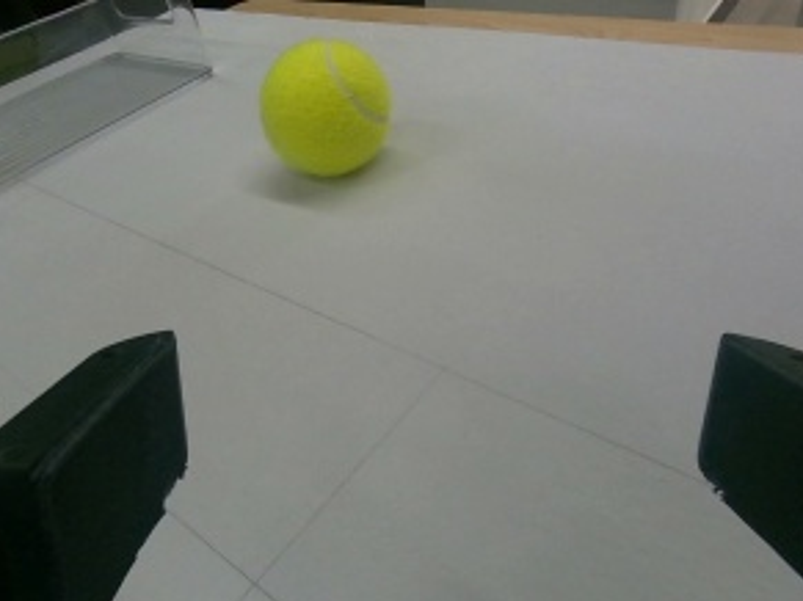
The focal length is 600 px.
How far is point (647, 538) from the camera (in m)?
0.159
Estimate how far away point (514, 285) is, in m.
0.240
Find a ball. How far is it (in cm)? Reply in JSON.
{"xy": [326, 108], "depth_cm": 28.3}
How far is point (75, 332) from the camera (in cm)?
26.4
